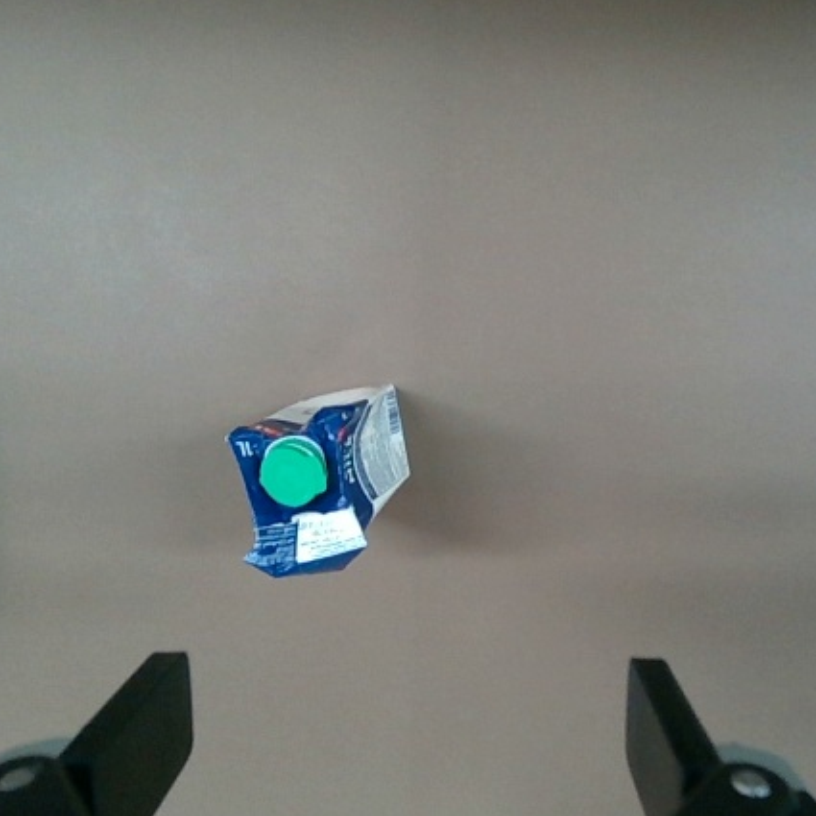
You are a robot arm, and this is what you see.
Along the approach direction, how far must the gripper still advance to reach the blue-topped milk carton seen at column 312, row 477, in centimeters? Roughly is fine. roughly 19 centimeters
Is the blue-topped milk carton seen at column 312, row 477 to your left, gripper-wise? yes
